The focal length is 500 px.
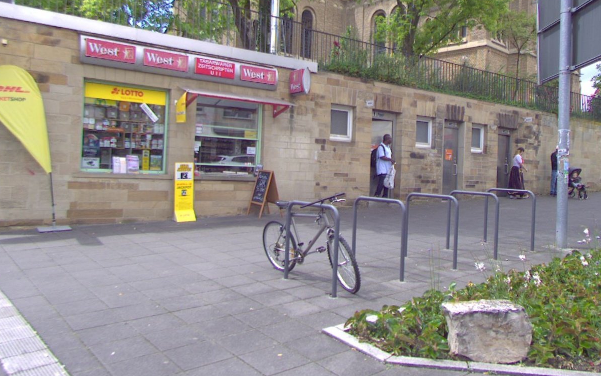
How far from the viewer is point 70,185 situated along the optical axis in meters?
9.09

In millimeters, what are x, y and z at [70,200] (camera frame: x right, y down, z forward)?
(-4054, 199, 9109)

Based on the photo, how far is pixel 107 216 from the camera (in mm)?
9438

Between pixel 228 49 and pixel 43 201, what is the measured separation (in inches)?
176

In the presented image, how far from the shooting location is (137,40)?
371 inches

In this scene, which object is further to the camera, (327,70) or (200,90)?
(327,70)

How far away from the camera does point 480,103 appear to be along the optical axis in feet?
49.3

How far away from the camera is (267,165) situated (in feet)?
36.7

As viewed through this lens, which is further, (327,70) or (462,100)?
(462,100)

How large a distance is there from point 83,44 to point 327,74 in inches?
212

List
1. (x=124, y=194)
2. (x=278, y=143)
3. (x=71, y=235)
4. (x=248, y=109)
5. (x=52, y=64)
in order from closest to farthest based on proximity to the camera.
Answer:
(x=71, y=235) → (x=52, y=64) → (x=124, y=194) → (x=278, y=143) → (x=248, y=109)

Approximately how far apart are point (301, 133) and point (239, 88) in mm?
1822

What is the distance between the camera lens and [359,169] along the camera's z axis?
41.4 ft

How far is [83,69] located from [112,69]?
1.59ft

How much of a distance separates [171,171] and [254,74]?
8.74 ft

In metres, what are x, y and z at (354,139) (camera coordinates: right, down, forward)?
(1.37, -1.18, 12.50)

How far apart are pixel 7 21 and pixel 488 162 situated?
510 inches

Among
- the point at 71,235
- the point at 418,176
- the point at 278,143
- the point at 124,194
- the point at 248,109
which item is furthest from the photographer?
the point at 418,176

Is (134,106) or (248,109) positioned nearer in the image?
(134,106)

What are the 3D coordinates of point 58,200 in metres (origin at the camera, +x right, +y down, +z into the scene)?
(-4.21, 0.20, 9.01)

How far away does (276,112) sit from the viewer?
11.2 m

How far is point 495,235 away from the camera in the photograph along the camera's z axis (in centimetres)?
873

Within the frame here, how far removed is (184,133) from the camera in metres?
10.1
